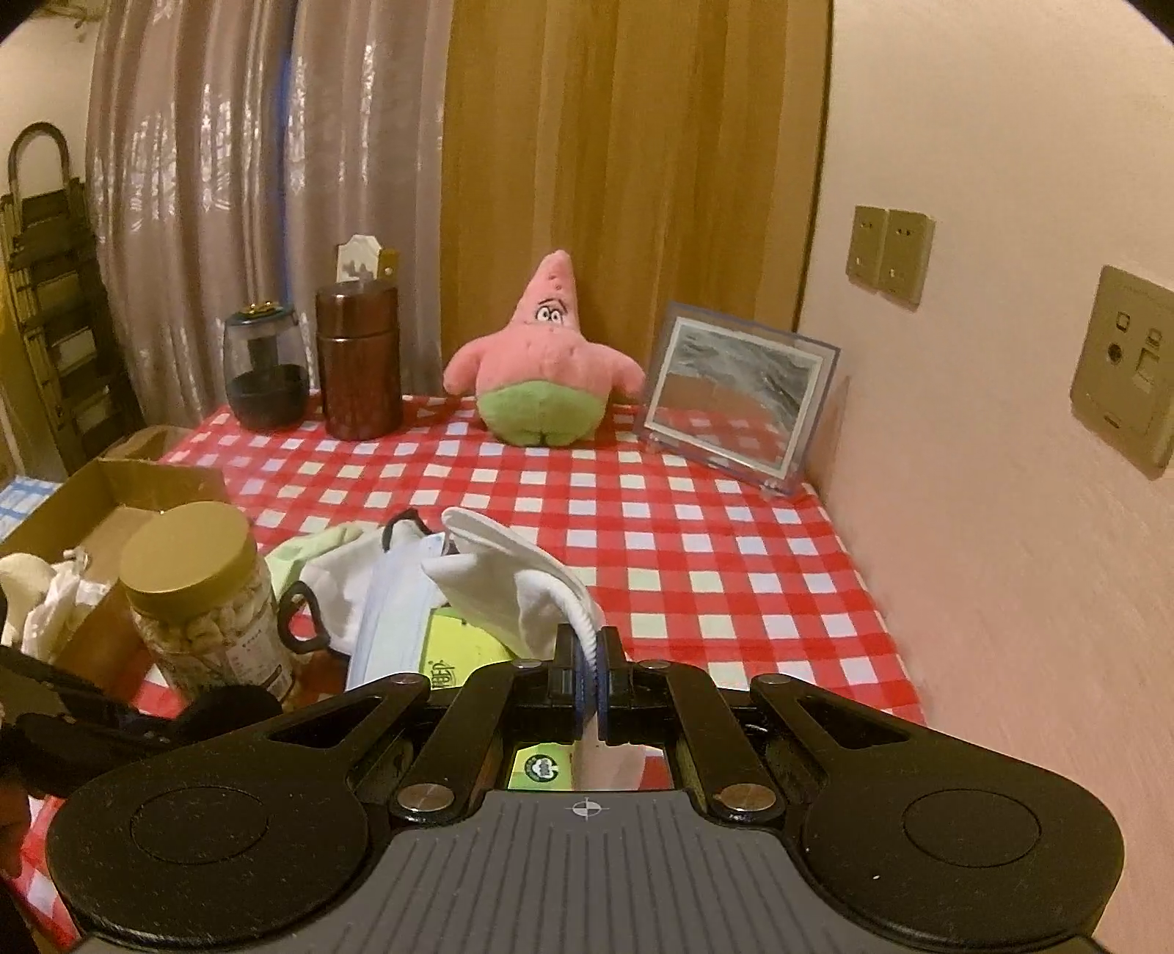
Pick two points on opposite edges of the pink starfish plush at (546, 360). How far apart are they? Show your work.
Real size ≈ 16.9 cm
Endpoints: (507, 323), (605, 415)
Apparent size = √((605 - 507)² + (415 - 323)²) = 134 px
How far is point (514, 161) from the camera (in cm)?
62.3
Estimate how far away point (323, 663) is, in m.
0.36
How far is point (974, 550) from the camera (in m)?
0.32
